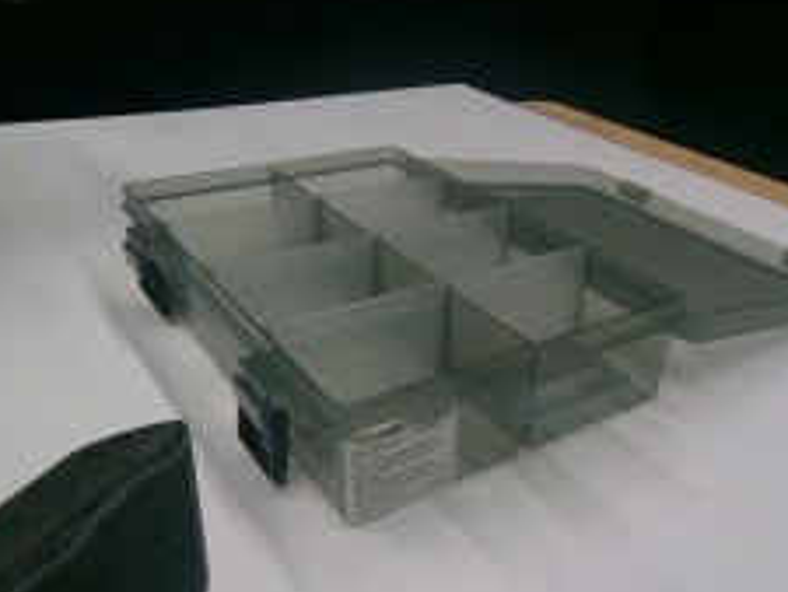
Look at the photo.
Suppose the wrist-camera picture is spun 180 degrees. Of the lid near (754, 285) or the white label near (397, 460), which ends up closer to the image's bottom? the lid
One person says the lid near (754, 285) is left of the white label near (397, 460) in the camera view; another says right. Which word did the mistaken person use: left or right? left
If the image were flipped top-to-bottom, would the lid near (754, 285) lie to the right or left of the white label near (397, 460)? right
